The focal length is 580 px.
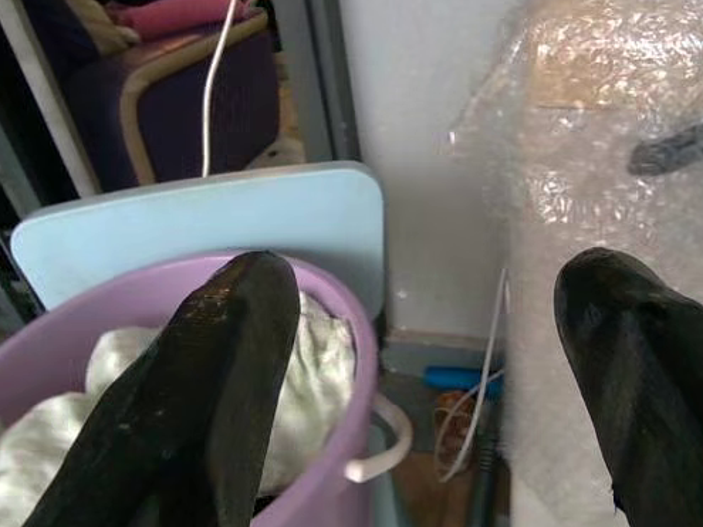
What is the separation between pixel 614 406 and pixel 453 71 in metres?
0.828

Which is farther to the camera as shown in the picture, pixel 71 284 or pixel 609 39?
pixel 71 284

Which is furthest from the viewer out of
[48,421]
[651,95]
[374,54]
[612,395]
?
[374,54]

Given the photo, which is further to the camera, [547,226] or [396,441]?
[396,441]

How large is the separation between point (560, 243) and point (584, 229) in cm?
1.7

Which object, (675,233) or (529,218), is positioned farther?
(529,218)

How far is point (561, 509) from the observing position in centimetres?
39.7

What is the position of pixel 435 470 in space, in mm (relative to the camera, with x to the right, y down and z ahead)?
(142, 350, 982)

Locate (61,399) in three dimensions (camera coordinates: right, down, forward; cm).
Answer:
(-21.0, 9.9, 43.7)

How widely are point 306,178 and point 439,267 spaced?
0.507m

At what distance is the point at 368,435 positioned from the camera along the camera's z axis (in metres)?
0.394

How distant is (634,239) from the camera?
292 millimetres

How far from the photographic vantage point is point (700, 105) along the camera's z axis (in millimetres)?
254

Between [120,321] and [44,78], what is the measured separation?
2.900ft

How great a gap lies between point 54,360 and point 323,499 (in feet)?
0.999

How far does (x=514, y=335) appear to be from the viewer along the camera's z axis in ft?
1.277

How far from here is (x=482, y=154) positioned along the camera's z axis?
334mm

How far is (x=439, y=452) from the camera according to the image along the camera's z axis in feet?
3.250

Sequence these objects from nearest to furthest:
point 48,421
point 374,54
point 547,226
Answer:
point 547,226, point 48,421, point 374,54

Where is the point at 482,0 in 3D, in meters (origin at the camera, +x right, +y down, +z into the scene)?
(0.180, -0.363, 0.777)

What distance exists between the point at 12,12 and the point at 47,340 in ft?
2.961

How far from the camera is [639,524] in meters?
0.076

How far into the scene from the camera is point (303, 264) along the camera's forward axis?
534mm
